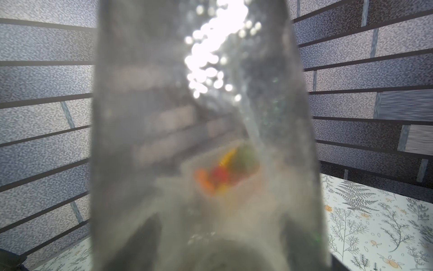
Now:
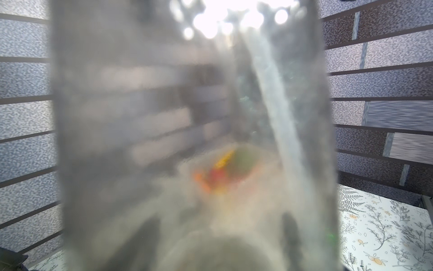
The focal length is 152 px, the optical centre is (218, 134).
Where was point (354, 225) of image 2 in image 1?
[366, 225]
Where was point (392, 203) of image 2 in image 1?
[408, 201]
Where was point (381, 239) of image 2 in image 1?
[396, 240]
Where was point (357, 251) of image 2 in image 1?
[369, 252]
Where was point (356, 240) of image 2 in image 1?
[369, 241]
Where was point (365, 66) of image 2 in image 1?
[376, 54]
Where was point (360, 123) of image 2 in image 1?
[371, 116]
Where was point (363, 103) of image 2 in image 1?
[375, 94]
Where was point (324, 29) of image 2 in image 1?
[330, 18]
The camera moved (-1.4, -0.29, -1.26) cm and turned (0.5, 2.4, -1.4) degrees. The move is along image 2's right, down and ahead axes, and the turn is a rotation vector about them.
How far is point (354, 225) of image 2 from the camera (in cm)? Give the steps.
In image 1: (366, 225)
Lens distortion: small, but non-square pixels can throw off triangulation
Estimated depth: about 39.8 cm
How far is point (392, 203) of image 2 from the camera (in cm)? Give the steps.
In image 1: (408, 201)
Lens distortion: small, but non-square pixels can throw off triangulation
Estimated depth: about 45.2 cm
